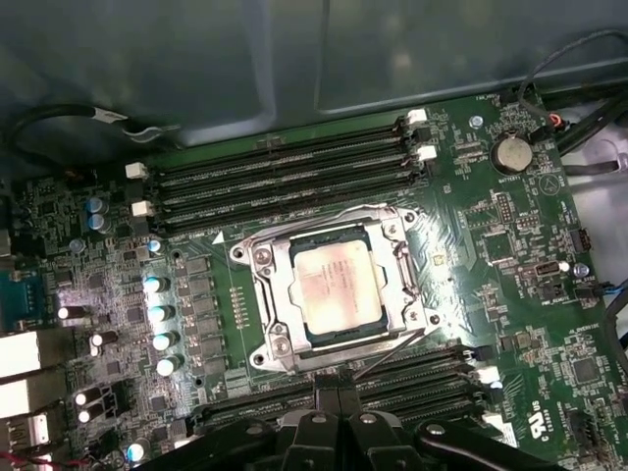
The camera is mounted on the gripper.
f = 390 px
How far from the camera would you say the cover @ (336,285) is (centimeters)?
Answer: 19.8 centimeters
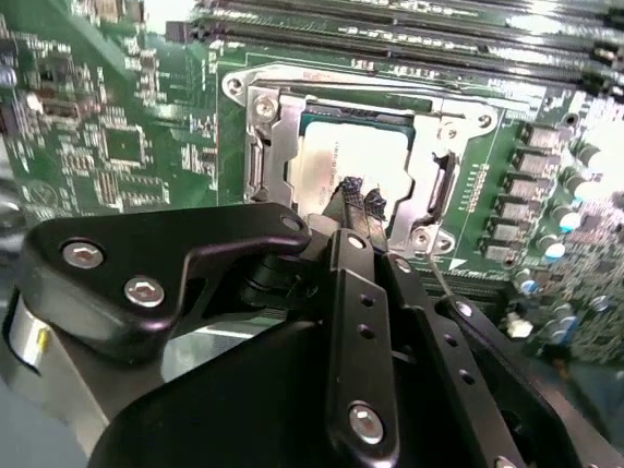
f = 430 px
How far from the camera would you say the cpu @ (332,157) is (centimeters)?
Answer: 16.5 centimeters
